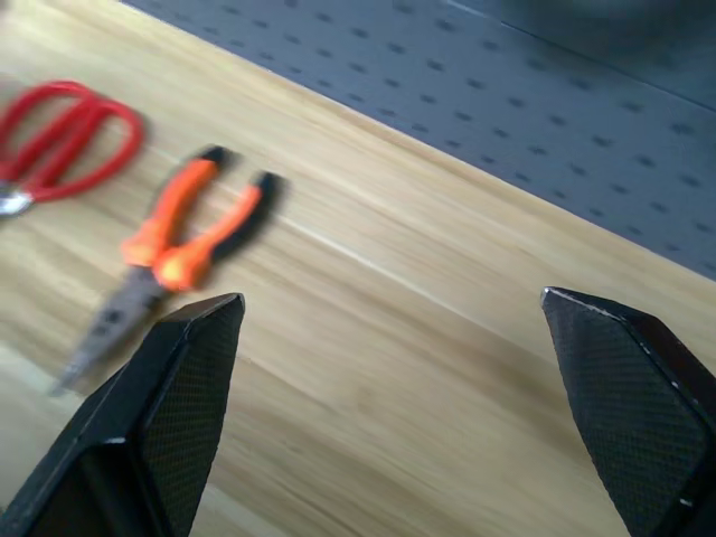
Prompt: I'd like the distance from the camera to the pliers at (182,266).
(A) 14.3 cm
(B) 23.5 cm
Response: (B) 23.5 cm

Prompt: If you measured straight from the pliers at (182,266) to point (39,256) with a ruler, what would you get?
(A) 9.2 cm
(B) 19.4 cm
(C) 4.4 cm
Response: (A) 9.2 cm

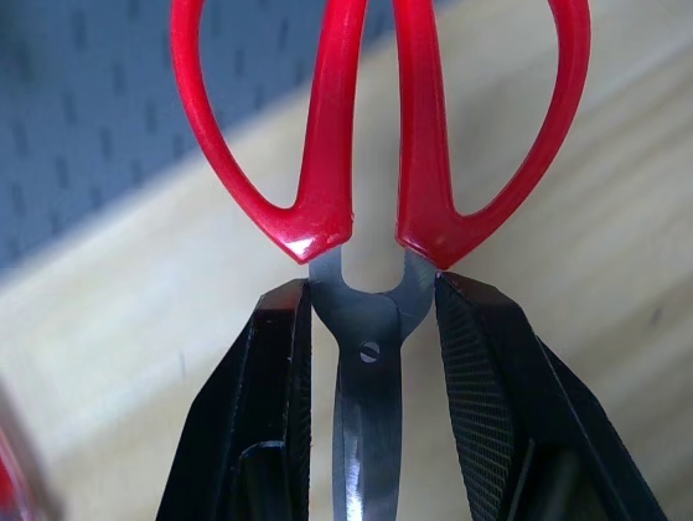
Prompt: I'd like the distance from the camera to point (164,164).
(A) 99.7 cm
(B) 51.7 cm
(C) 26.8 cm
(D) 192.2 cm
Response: (C) 26.8 cm

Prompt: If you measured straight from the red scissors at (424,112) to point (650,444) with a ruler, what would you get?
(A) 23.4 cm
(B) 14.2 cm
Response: (B) 14.2 cm

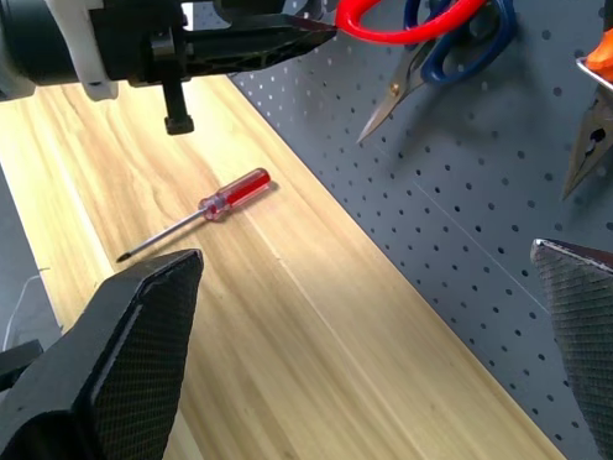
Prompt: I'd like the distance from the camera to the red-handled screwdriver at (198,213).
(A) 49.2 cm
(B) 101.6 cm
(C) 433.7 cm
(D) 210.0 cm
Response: (A) 49.2 cm

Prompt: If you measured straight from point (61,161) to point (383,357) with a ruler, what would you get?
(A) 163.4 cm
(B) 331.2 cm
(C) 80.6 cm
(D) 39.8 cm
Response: (D) 39.8 cm

